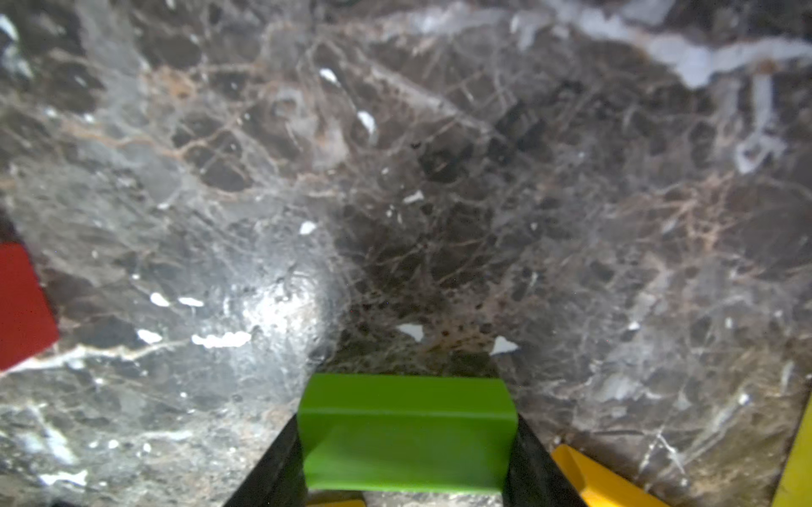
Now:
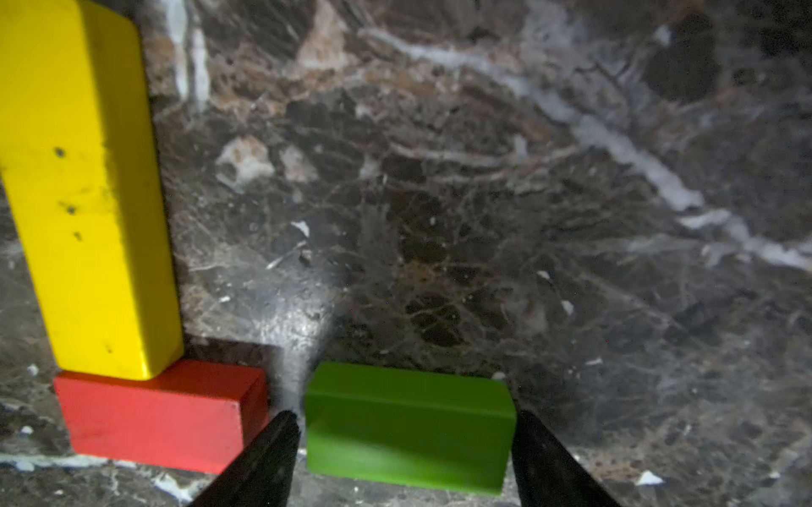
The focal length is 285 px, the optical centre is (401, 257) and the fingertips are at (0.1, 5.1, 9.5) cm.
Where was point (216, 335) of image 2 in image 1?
out of view
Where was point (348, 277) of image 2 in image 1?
[87, 100]
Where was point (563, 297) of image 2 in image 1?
[358, 107]
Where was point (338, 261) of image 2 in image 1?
[66, 74]
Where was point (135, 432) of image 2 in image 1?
out of view
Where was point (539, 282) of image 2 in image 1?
[325, 86]
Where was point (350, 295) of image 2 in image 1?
[97, 126]
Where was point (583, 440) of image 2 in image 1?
[423, 303]
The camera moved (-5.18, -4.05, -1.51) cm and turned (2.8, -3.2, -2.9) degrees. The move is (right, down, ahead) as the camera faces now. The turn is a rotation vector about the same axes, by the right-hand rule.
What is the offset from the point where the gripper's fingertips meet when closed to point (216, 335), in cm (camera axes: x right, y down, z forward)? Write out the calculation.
Same point in image 1: out of view, so can't triangulate
Depth ~ 9.7 cm
Right of the camera = (x - centre x) * depth / focal length = (216 - 401) * 9.7 / 285 = -6.3 cm
Down from the camera = (y - centre y) * depth / focal length = (335 - 257) * 9.7 / 285 = 2.7 cm
From the fingertips = (right, down, depth) - fingertips = (-6.3, 2.7, 9.7) - (0.1, 5.1, 9.5) = (-6.4, -2.4, 0.2) cm
Between the fingers? no
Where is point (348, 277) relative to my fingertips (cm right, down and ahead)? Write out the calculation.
Same point in image 1: (87, 100)
Lens distortion: small
Without the rotation = (87, 100) rotated by (-2.8, 3.2, 2.9) degrees = (135, 112)
Shift in x = 135 - 348 = -213 px
Pixels from centre = 135 - 401 = -266 px
Depth = (focal length * move right - pixels from centre * move ahead) / shift = (285 * (-5.18) - (-266) * (-1.51)) / (-213) = (-1476.3 - 401.66) / (-213) = -1877.96 / (-213) = 8.8 cm
Right of the camera = (x - centre x) * depth / focal length = (348 - 401) * 8.8 / 285 = -1.6 cm
Down from the camera = (y - centre y) * depth / focal length = (277 - 257) * 8.8 / 285 = 0.6 cm
From the fingertips = (right, down, depth) - fingertips = (-1.6, 0.6, 8.8) - (0.1, 5.1, 9.5) = (-1.7, -4.5, -0.7) cm
Between the fingers? no
